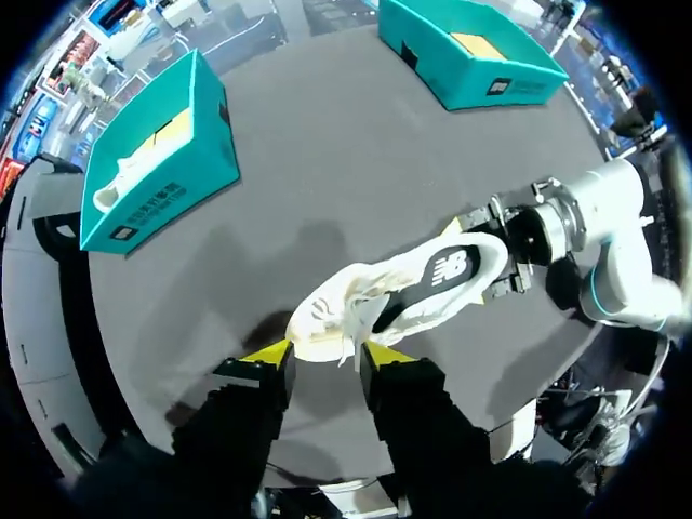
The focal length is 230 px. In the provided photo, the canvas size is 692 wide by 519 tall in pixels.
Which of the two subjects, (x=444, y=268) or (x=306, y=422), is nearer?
(x=444, y=268)

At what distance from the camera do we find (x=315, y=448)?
1.005 ft

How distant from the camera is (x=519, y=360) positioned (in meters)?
0.283

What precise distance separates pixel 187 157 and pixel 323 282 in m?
0.268

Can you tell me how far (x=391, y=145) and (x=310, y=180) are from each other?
0.144 meters

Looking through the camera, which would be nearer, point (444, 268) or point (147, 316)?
point (444, 268)

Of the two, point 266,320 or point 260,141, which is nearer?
point 266,320

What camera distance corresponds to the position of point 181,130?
377mm

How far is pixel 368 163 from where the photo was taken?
1.101 ft

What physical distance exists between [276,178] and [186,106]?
35.6cm

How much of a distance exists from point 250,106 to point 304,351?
0.459 m

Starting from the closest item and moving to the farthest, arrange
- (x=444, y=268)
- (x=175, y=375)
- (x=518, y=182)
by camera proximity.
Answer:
(x=444, y=268), (x=518, y=182), (x=175, y=375)

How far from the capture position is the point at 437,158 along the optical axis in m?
0.325

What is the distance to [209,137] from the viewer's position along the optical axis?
0.264 m

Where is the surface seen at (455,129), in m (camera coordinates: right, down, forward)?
(0.215, -0.232, 0.325)

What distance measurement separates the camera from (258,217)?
0.346 meters

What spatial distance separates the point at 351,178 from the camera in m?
0.336

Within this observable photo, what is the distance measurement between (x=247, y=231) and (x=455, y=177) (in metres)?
0.349

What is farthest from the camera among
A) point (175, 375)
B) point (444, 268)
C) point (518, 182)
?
point (175, 375)

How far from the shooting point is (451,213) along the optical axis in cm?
31.7

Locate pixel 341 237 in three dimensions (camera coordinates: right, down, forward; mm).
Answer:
(7, -29, 331)

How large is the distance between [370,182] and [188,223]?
1.090 feet

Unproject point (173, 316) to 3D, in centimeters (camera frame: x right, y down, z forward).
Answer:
(-31.5, 11.4, 35.1)
